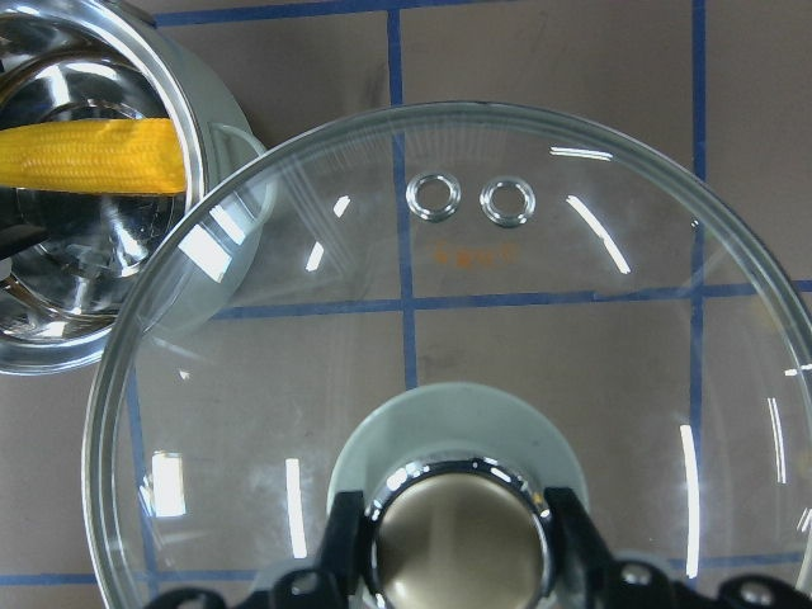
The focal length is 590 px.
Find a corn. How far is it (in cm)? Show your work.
Location: (122, 155)
Endpoints: (92, 119), (92, 192)
Span in the image = 192 − 119 = 73 px
Actual span ≈ 4.9 cm
Distance = focal length × actual span / span in the image = 590 × 4.9 / 73 = 39.6 cm
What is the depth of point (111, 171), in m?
0.39
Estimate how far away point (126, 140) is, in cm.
38.5
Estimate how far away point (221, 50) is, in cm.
46.7
